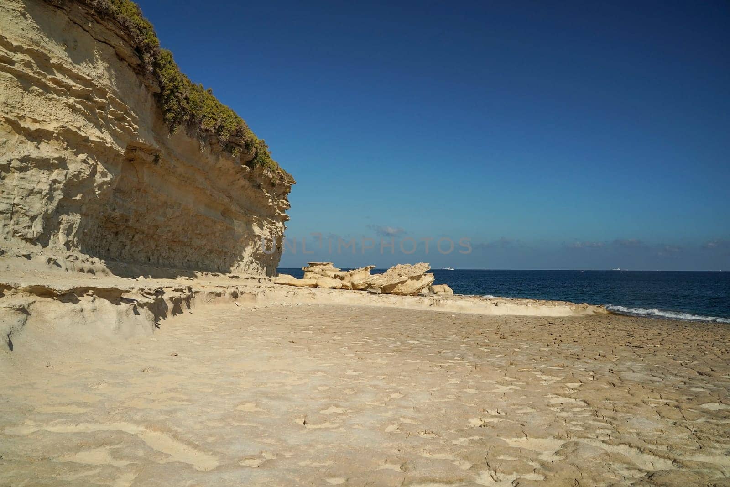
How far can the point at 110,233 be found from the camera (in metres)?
12.9

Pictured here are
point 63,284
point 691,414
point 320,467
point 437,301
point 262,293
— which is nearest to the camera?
point 320,467

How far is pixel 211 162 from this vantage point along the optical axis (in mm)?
17891

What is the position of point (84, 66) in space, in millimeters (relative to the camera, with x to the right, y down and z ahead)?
(-7173, -4529, 10031)

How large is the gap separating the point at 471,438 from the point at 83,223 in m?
11.0

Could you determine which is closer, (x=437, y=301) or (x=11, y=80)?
(x=11, y=80)

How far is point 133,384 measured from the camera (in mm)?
5023

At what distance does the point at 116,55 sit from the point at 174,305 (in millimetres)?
7529

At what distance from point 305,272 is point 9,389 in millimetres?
22610

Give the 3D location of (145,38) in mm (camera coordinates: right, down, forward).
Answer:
(-7087, -6623, 12648)

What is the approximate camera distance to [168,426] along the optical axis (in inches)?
156

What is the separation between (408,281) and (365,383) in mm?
16147

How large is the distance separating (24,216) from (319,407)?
7986mm

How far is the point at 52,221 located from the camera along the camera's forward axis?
9117 mm

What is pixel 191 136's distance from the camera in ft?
52.3

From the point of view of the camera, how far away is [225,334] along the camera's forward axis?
29.2 ft

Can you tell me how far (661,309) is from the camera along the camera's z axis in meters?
29.1

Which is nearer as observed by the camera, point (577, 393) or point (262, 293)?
point (577, 393)

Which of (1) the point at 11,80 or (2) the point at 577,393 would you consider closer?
(2) the point at 577,393

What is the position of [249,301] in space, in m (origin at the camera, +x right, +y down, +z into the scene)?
(-4.52, 2.29, 15.39)

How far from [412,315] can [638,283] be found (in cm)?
7724

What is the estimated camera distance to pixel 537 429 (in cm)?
441

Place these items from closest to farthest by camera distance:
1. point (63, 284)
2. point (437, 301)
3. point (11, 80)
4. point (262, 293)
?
point (63, 284) → point (11, 80) → point (262, 293) → point (437, 301)
